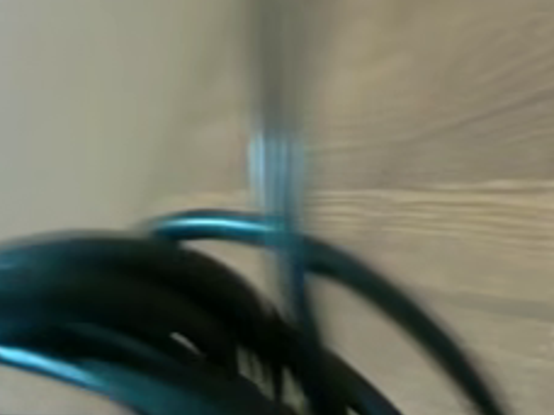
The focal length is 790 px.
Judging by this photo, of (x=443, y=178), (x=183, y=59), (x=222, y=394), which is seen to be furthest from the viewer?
(x=183, y=59)

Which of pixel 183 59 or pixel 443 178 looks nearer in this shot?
pixel 443 178

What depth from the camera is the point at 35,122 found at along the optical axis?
0.985 m

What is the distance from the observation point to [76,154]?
1.006 metres

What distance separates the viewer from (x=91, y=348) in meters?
0.113

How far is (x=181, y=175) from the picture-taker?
3.202ft

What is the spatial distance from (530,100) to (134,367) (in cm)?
41.7

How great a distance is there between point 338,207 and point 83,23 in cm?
51.3

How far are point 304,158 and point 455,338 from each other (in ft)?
0.997

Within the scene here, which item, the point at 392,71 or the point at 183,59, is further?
the point at 183,59

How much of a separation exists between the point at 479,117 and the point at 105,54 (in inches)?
24.19

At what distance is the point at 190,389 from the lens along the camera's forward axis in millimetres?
109

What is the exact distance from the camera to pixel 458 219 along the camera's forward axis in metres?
0.492

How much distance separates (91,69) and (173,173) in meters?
0.157

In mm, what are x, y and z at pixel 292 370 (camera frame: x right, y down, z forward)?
(3, 24, 117)

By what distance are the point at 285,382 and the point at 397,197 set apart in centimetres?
45.6

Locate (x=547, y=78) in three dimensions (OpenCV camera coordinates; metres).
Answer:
(0.169, -0.081, 0.472)

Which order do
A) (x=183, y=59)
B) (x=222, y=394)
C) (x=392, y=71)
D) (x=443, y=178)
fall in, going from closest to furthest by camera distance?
(x=222, y=394) → (x=443, y=178) → (x=392, y=71) → (x=183, y=59)

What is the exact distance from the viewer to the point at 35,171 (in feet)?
3.234

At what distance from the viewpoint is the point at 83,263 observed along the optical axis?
0.114 metres

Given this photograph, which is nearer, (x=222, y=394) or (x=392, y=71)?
(x=222, y=394)

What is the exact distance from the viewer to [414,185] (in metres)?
0.550

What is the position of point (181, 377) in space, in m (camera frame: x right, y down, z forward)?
(-0.012, 0.023, 0.110)
